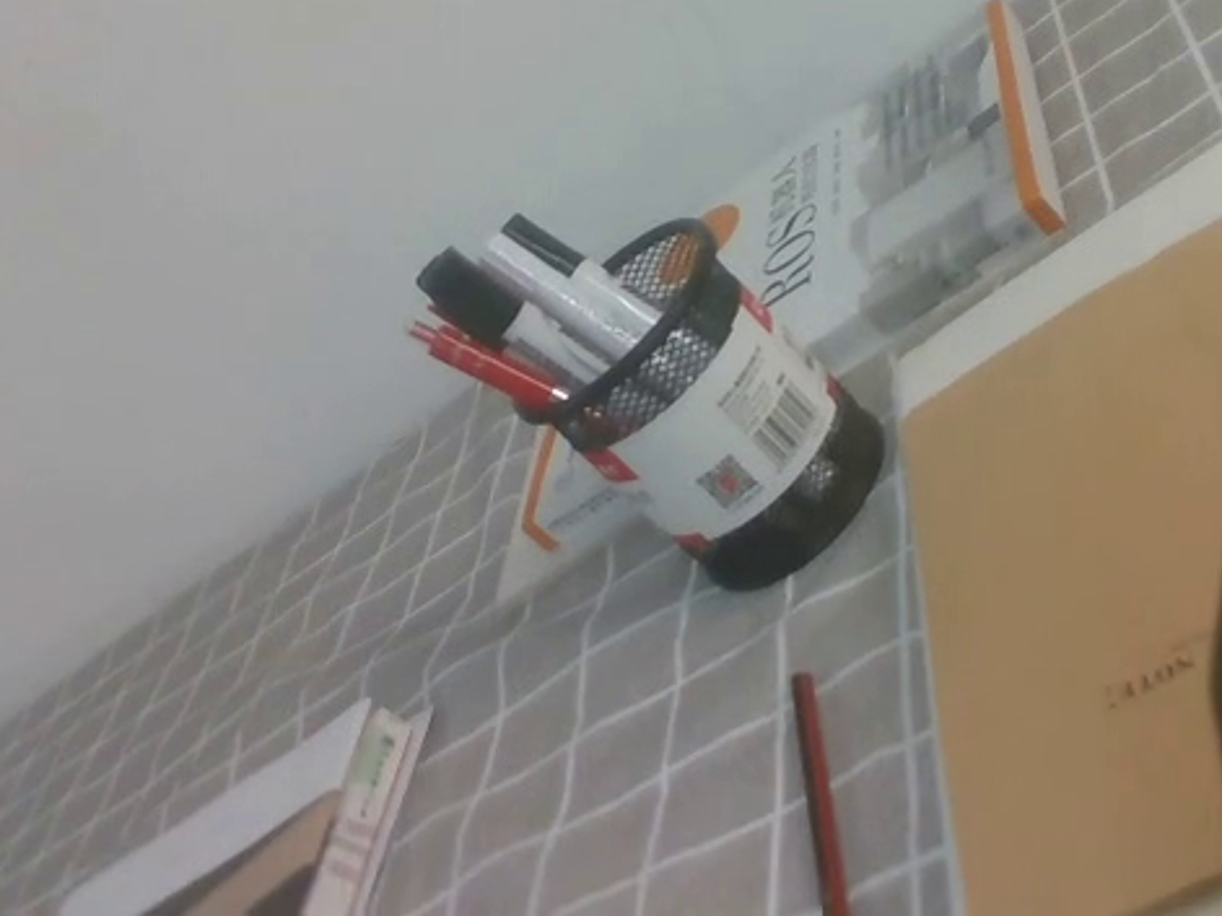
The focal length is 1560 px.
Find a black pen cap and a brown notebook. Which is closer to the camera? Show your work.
Black pen cap: at (468, 299), depth ≈ 51.5 cm
Brown notebook: at (1080, 463), depth ≈ 42.0 cm
Comparison: 42.0 < 51.5
Closer to the camera: brown notebook
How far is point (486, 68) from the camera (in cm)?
81.5
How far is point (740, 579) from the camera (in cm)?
53.9
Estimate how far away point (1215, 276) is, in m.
0.446
